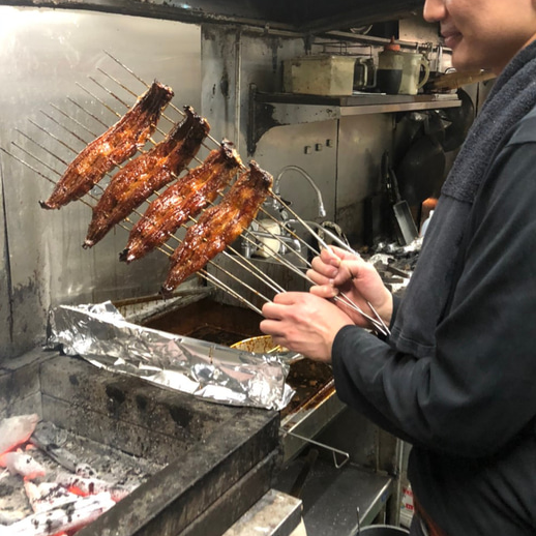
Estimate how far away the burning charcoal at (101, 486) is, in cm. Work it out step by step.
Endpoints: (56, 479), (131, 492)
Real span ~ 27.2 cm
Span in the image = sqrt((131 - 56)**2 + (492 - 479)**2) = 76 px
Focal length ~ 550 px
Distance = focal length * real span / span in the image = 550 * 27.2 / 76 = 196.8 cm
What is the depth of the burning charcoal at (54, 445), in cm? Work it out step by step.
Endpoints: (36, 427), (79, 462)
Real span ~ 21.9 cm
Span in the image = sqrt((79 - 36)**2 + (462 - 427)**2) = 55 px
Distance = focal length * real span / span in the image = 550 * 21.9 / 55 = 219.0 cm
